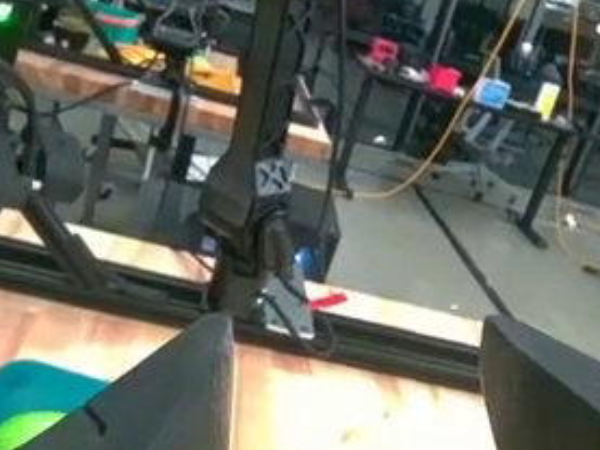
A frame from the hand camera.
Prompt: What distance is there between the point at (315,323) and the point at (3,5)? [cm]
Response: 44.7 cm

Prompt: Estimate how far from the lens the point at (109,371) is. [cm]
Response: 59.1 cm

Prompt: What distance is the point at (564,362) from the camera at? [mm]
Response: 88 mm

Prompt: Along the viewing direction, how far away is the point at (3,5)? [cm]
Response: 39.5 cm

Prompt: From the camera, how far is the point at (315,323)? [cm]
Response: 73.6 cm

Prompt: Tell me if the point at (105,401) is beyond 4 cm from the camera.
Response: yes

